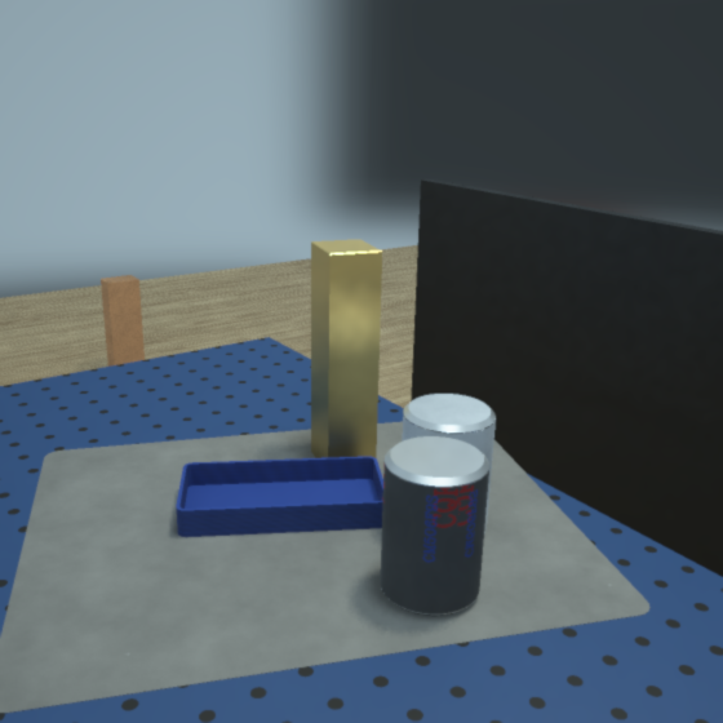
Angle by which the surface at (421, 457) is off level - 0°
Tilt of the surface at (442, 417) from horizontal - 1°
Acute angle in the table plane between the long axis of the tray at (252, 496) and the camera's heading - 83°
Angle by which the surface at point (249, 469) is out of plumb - 1°
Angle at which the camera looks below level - 20°
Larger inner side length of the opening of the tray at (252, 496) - 170 mm
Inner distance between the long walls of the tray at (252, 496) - 81 mm
